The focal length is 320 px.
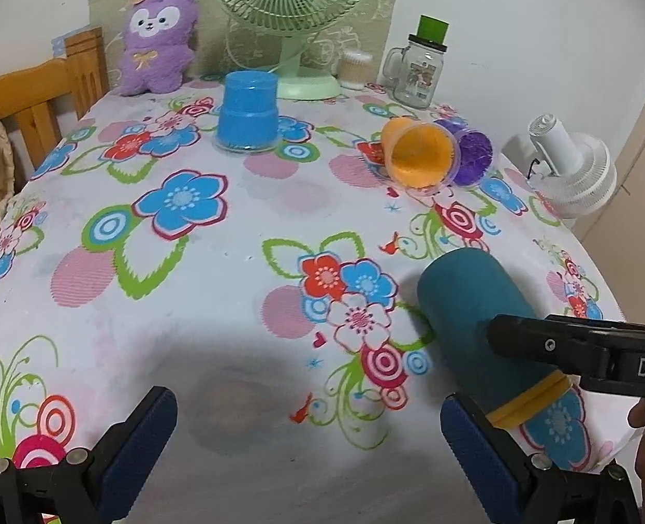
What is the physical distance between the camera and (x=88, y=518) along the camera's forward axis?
35mm

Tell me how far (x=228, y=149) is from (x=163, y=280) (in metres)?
0.182

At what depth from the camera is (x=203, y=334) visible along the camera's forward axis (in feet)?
0.568

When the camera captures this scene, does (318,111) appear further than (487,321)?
Yes

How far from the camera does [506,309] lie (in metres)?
0.152

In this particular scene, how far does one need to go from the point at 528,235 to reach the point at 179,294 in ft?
1.176

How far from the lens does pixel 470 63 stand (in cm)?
59.9

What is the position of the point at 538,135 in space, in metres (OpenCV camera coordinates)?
(0.535, -0.330, 0.612)

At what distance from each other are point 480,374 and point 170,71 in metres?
0.581

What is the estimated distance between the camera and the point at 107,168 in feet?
0.896

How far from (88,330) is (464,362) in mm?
226

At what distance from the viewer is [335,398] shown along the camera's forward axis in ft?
0.526

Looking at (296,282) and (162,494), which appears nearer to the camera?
(162,494)

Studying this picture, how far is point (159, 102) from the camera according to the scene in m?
0.411

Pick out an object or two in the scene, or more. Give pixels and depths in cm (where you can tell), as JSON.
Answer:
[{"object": "orange cup", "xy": [420, 154], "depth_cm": 32.6}, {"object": "light blue cup", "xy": [249, 110], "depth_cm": 28.1}, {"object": "purple cup", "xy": [471, 149], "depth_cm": 34.8}, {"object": "green fan", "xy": [298, 9]}]

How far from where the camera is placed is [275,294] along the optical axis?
200 mm

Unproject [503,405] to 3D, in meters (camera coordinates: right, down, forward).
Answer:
(0.092, 0.068, 0.128)

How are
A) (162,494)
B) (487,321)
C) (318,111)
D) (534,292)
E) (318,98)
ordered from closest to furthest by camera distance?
1. (162,494)
2. (487,321)
3. (534,292)
4. (318,111)
5. (318,98)
